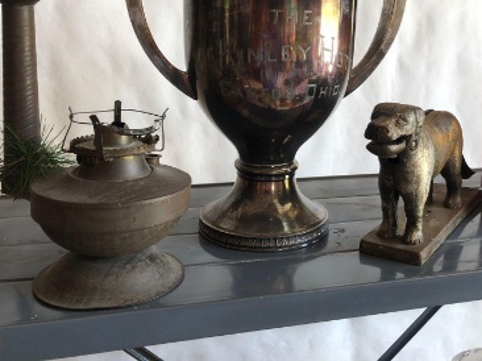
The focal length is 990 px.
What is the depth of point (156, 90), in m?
1.060
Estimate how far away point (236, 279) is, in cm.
71.9
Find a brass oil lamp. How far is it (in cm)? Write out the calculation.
Location: (109, 218)
Opposite edges: (94, 307), (128, 110)
Apparent size = √((128 − 94)² + (307 − 110)²) = 200 px
Actual size ≈ 13.8 cm
Distance = focal length × actual size ÷ apparent size = 990 × 13.8 ÷ 200 = 68.3 cm
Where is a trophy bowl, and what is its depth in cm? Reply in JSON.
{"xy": [269, 42], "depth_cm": 73.5}
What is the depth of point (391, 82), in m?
1.149
